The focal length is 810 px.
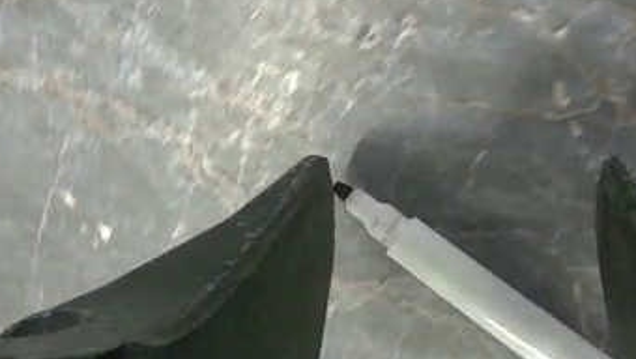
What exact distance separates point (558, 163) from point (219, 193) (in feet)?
0.23

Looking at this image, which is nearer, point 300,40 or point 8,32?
point 300,40

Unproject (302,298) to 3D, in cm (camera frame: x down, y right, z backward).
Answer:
(1.7, -0.2, -12.5)

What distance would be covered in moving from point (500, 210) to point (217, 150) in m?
0.06

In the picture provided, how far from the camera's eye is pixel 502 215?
15.6 centimetres

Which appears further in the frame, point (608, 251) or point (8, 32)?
point (8, 32)

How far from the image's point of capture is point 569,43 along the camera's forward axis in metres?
0.14

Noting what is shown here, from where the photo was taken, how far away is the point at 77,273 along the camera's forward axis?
19.0cm

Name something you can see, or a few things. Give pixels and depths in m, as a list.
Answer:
- white pen (489, 307): 0.160 m

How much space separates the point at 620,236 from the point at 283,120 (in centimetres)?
7.3

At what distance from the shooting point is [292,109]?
16.5cm

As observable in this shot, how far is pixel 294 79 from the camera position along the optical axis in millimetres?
163

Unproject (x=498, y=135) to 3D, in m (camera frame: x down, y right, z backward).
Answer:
(-0.008, 0.035, -0.152)

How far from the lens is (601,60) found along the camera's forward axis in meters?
0.14

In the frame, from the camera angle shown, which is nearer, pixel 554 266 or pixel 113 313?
pixel 113 313

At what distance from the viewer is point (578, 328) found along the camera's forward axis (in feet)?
0.51

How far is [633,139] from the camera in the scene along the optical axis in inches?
5.66

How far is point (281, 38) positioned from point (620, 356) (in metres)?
0.09
